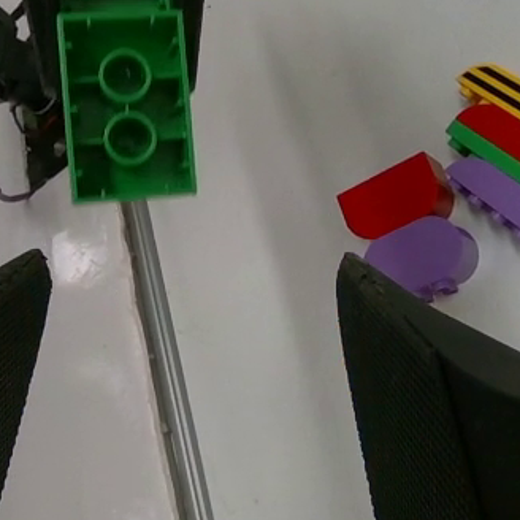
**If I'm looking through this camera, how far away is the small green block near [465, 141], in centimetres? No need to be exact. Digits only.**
36

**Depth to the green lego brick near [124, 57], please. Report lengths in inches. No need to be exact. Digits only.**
6

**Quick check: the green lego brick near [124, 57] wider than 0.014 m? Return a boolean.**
True

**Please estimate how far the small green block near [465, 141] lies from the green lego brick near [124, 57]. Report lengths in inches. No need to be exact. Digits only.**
10

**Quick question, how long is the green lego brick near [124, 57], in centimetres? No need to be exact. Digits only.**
5

